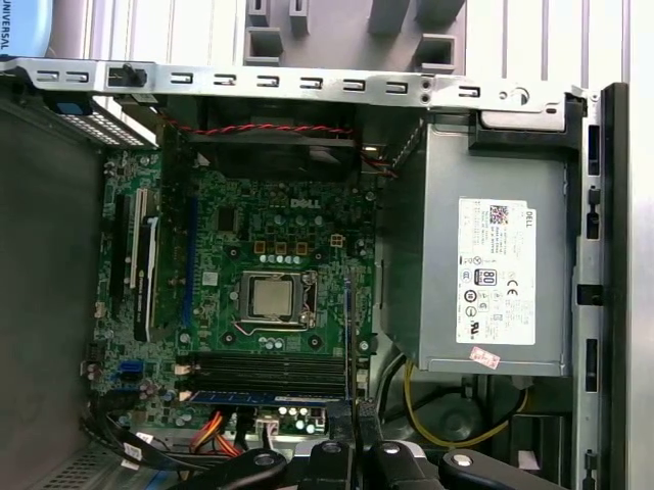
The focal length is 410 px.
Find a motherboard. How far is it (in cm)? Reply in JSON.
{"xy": [237, 281], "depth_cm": 35.6}
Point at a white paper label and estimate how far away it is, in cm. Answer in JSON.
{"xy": [496, 288], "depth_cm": 21.7}
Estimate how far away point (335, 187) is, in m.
0.362
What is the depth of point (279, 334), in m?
0.354
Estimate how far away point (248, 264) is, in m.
0.356
